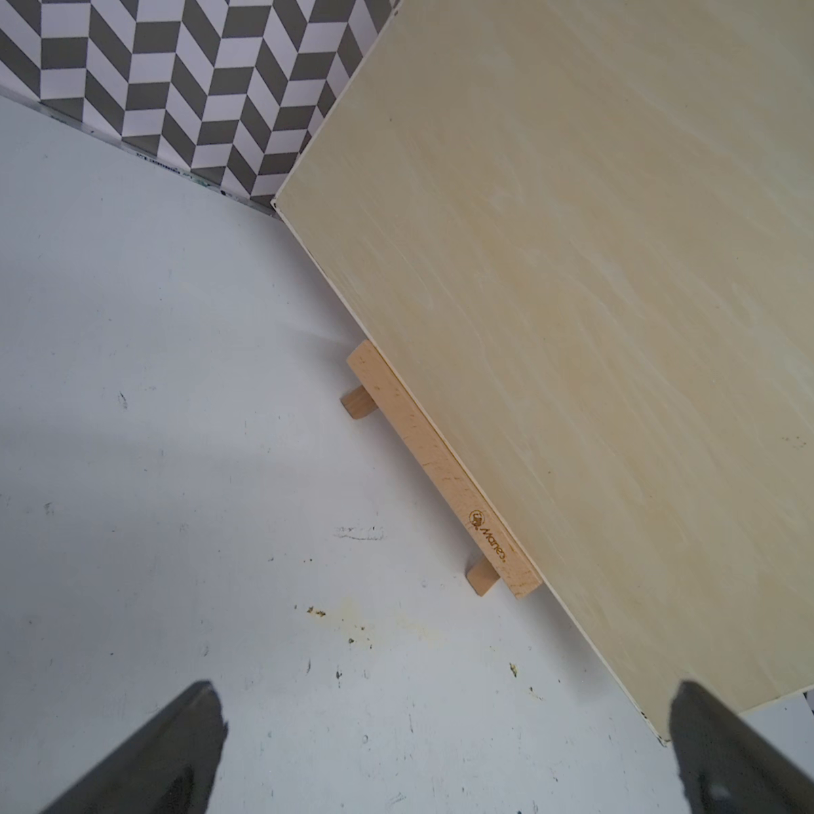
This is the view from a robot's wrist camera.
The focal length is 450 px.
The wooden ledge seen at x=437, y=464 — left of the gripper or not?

no

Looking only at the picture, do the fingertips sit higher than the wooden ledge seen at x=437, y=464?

no

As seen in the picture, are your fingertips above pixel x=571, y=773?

yes

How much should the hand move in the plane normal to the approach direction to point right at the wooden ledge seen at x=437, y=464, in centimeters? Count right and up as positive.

2.1, -8.4

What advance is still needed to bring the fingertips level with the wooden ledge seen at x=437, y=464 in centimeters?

21.8

